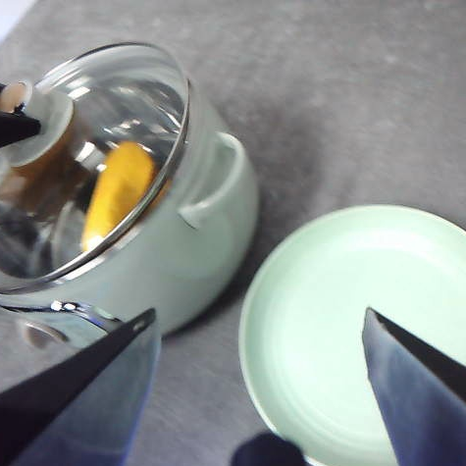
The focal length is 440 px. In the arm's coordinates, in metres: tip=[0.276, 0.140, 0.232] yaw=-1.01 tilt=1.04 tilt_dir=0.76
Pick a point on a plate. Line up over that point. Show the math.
Plate: at (362, 275)
Going straight down, the gripper lands at: (362, 455)
Error right in the picture ≈ 0.019 m
Error up in the picture ≈ 0.131 m
Picture right, in the arm's axes = (cos(yaw), sin(yaw)) = (cos(-1.01), sin(-1.01)) = (0.532, -0.847)
Picture up, in the arm's axes = (-sin(yaw), cos(yaw)) = (0.847, 0.532)
Move = error right × picture right + error up × picture up = 0.019 × (0.532, -0.847) + 0.131 × (0.847, 0.532) = (0.121, 0.054) m
New position = tip + move = (0.276, 0.140) + (0.121, 0.054) = (0.397, 0.194) m
Length of the move = √(0.121² + 0.054²) = 0.133 m
Lined up already (within 0.02 m)? 0.133 ≥ 0.02, so no
